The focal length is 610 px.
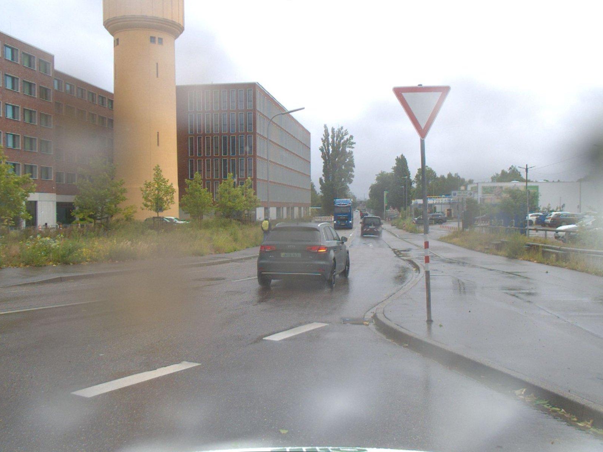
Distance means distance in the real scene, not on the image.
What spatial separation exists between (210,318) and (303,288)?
13.3 feet

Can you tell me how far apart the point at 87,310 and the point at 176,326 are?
2.25 m

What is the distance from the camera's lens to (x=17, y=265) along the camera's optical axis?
17472mm

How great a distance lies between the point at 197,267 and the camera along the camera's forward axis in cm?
1896

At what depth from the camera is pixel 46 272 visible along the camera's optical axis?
60.8 ft

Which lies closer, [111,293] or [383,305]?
[383,305]

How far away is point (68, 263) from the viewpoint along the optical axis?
18.6 metres

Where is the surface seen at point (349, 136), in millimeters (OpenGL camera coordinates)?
(695, 1235, -8857)

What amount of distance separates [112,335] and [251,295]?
4681 millimetres

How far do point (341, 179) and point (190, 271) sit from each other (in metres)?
9.44

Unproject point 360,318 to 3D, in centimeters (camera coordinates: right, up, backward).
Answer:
(92, -136, -943)

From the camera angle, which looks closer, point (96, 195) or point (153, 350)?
point (153, 350)

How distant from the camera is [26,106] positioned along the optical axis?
224 feet

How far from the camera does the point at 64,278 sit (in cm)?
1583

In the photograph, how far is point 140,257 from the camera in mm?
21417

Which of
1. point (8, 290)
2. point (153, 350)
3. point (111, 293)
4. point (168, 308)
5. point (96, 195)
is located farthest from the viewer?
point (96, 195)

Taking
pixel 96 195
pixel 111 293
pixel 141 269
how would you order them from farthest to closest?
1. pixel 96 195
2. pixel 141 269
3. pixel 111 293

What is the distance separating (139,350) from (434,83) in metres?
5.33

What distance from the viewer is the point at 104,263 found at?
1938cm

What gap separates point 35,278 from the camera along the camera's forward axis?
50.0 ft

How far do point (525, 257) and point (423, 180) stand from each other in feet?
76.0

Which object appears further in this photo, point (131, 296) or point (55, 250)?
point (55, 250)

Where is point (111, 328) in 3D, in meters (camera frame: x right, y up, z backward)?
(-2.59, -1.34, -8.25)
